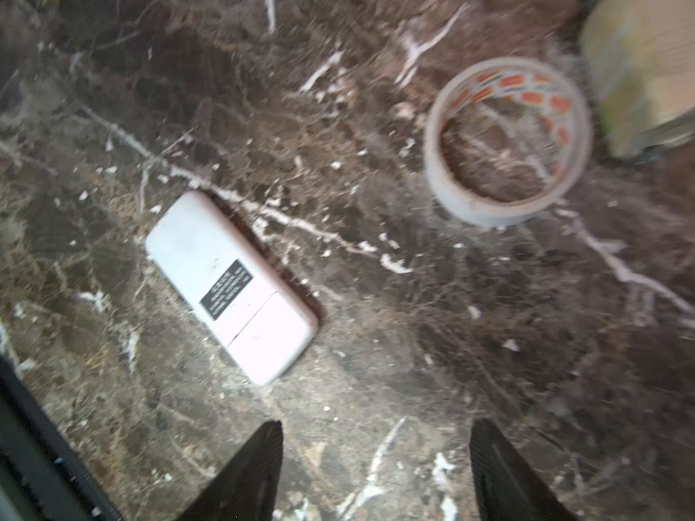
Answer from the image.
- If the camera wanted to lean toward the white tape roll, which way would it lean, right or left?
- Right
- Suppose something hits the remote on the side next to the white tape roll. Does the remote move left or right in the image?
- Left
